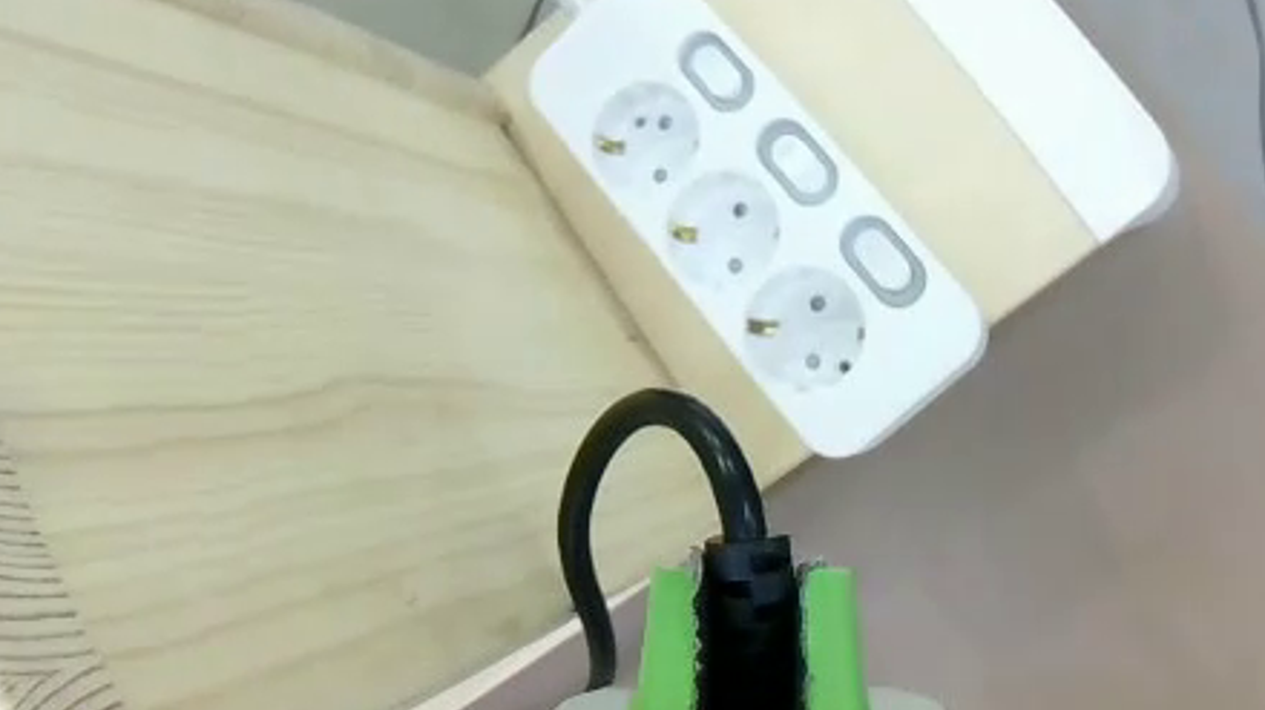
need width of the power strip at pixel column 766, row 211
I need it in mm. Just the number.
69

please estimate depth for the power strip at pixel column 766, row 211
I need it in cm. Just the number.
32.8

